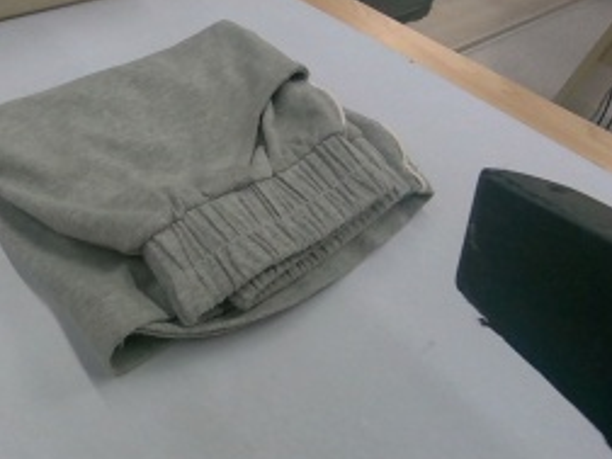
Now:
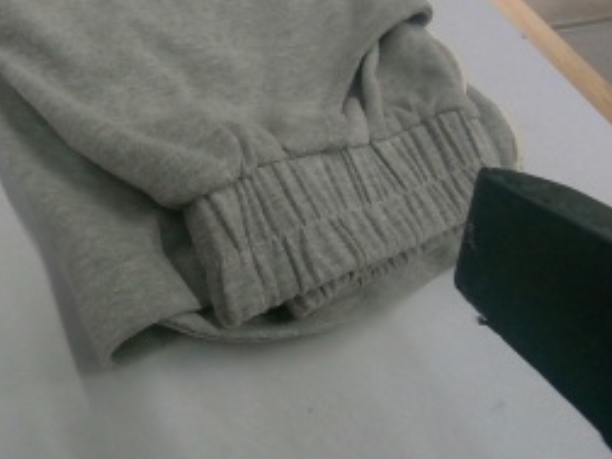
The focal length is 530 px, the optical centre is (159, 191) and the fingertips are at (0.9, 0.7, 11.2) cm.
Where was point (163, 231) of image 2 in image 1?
[134, 274]
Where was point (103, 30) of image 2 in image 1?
[64, 147]
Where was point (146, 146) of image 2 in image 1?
[104, 216]
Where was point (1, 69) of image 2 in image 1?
out of view
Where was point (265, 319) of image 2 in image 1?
[218, 314]
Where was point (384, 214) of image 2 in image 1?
[292, 222]
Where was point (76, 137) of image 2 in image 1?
[57, 223]
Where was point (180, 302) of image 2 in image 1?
[150, 314]
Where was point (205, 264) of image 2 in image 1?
[164, 286]
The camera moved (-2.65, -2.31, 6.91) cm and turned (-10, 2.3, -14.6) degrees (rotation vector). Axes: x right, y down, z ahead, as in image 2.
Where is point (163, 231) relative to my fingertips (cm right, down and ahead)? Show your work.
In image 1: (134, 274)
Lens distortion: small
Without the rotation = (134, 274) rotated by (10, -2.3, 14.6) degrees = (105, 170)
Disparity in y = 170 - 231 = -61 px
Pixels from centre = 170 - 191 = -21 px
Depth = (focal length * move down - pixels from centre * move ahead) / disparity = (530 * (-2.31) - (-21) * 6.91) / (-61) = (-1224.3 - (-145.11)) / (-61) = -1079.19 / (-61) = 17.7 cm
Right of the camera = (x - centre x) * depth / focal length = (163 - 159) * 17.7 / 530 = 0.1 cm
Down from the camera = (y - centre y) * depth / focal length = (231 - 191) * 17.7 / 530 = 1.3 cm
Offset = (right, down, depth) - fingertips = (0.1, 1.3, 17.7) - (0.9, 0.7, 11.2) = (-0.8, 0.6, 6.5) cm
Would the fingertips close on that exact spot? no
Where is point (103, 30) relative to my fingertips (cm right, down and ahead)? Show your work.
In image 1: (64, 147)
Lens distortion: small
Without the rotation = (64, 147) rotated by (10, -2.3, 14.6) degrees = (65, 25)
Disparity in x = 65 - 103 = -38 px
Pixels from centre = 65 - 159 = -94 px
Depth = (focal length * move right - pixels from centre * move ahead) / disparity = (530 * (-2.65) - (-94) * 6.91) / (-38) = (-1404.5 - (-649.54)) / (-38) = -754.96 / (-38) = 19.9 cm
Right of the camera = (x - centre x) * depth / focal length = (103 - 159) * 19.9 / 530 = -2.1 cm
Down from the camera = (y - centre y) * depth / focal length = (30 - 191) * 19.9 / 530 = -6.0 cm
Offset = (right, down, depth) - fingertips = (-2.1, -6.0, 19.9) - (0.9, 0.7, 11.2) = (-3.0, -6.7, 8.7) cm
Would the fingertips close on that exact spot? no
